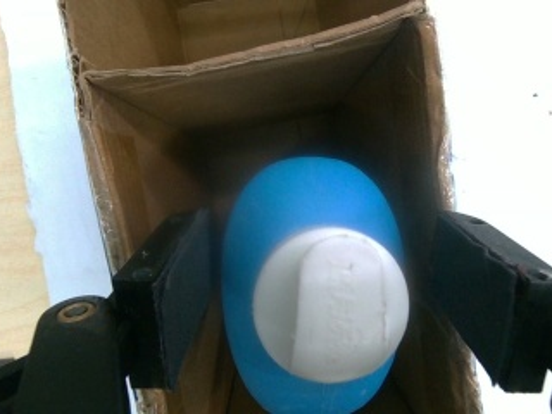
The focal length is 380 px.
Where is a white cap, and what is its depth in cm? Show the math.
Location: (332, 301)
Opposite edges: (331, 228), (331, 382)
Apparent span = 382 - 228 = 154 px
Real span: about 2.6 cm
Depth = focal length * real span / apparent span = 380 * 2.6 / 154 = 6.4 cm
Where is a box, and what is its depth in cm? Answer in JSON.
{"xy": [225, 85], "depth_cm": 12.3}
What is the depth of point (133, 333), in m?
0.07
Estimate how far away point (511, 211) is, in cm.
26.9
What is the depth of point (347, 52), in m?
0.12
